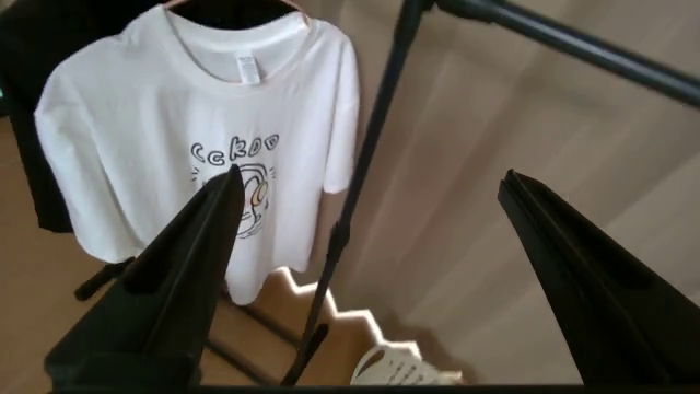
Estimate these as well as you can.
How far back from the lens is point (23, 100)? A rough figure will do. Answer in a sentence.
From where the picture was taken, point (23, 100) is about 51 cm away.

